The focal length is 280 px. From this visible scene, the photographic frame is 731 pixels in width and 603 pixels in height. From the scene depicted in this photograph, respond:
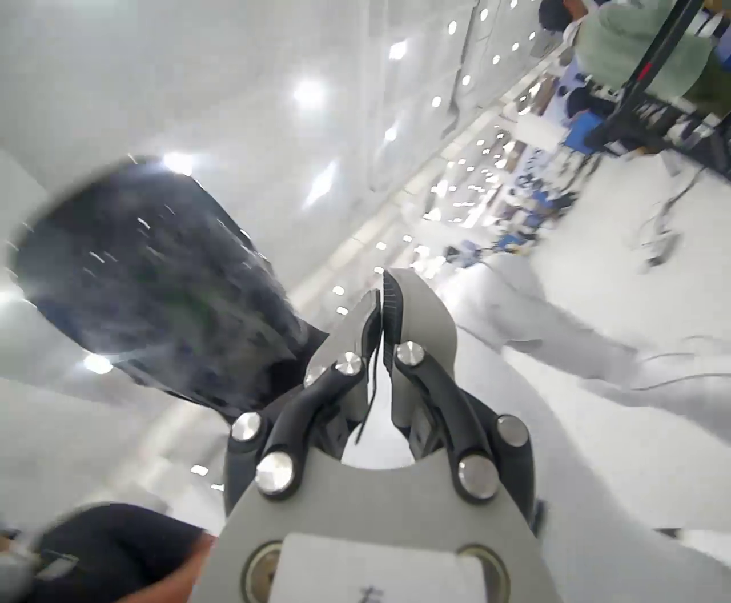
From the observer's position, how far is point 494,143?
5434 millimetres

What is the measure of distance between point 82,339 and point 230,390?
0.383 ft

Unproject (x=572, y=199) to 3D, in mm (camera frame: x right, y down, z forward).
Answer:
(3229, -1528, 4441)

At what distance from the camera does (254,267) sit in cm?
25.7

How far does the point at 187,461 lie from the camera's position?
3.07 metres

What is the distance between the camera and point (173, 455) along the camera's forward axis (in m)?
3.07

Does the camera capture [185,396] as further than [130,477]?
No

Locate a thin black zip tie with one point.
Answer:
(374, 381)

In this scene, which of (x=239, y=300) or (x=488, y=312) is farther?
(x=488, y=312)

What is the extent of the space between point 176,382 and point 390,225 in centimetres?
566.6

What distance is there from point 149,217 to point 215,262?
5.9 cm

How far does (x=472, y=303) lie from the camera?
34.1 centimetres

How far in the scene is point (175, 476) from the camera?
2922 mm

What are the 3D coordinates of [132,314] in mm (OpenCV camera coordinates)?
(-182, 17, 195)

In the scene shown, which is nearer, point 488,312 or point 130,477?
point 488,312

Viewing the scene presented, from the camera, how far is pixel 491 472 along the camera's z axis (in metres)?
0.06

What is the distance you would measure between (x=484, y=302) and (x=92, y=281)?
37.1 centimetres

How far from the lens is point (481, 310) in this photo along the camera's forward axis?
335mm
